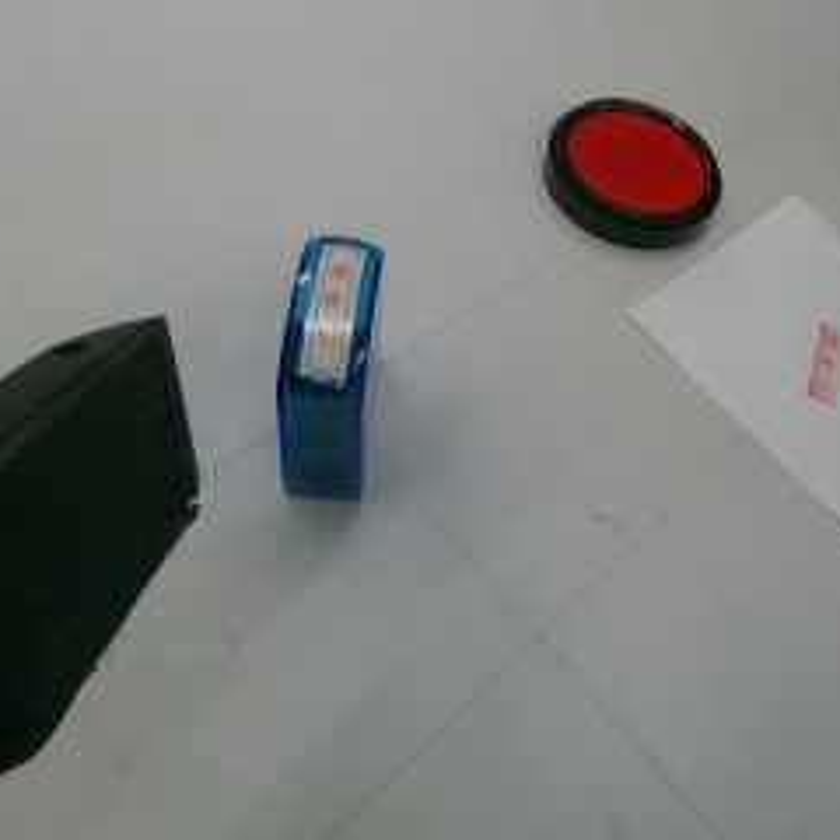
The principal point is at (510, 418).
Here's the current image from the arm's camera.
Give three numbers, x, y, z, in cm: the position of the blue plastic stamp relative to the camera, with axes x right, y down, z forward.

(-4.0, -3.1, 17.6)

